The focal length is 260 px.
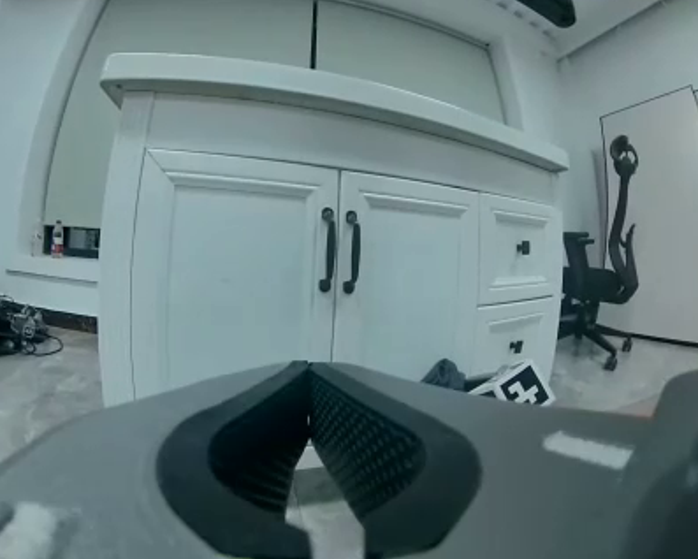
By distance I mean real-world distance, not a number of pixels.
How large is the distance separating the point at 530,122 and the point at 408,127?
90.33 inches

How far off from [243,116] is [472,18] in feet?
8.79

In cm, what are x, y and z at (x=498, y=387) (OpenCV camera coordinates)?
(19.0, 13.9, 32.1)

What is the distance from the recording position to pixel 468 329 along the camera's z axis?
19.89 inches

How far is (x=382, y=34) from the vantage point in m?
1.52

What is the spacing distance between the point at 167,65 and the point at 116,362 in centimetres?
41.4

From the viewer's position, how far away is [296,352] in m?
0.38

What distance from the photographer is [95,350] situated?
867 millimetres

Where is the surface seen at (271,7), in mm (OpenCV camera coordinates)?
(-469, -1902, 1226)

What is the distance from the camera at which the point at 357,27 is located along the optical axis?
1448 mm

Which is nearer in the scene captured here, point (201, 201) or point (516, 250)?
point (201, 201)

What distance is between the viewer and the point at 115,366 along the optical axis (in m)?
0.27

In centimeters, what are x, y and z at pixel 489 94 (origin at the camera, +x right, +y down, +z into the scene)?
(129.9, -154.2, 189.4)

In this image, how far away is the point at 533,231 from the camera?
1.863 ft

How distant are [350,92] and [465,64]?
2.36m

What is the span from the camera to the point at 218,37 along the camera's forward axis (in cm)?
114.8

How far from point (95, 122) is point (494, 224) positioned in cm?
203.4

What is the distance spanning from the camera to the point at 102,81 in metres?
0.20

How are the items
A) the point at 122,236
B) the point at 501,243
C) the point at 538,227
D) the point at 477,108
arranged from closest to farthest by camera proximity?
1. the point at 122,236
2. the point at 501,243
3. the point at 538,227
4. the point at 477,108

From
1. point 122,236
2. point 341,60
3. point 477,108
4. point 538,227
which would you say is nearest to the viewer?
point 122,236

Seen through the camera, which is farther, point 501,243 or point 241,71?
point 501,243

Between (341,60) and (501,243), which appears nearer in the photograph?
(501,243)

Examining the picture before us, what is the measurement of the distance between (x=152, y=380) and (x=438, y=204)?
1.714 ft
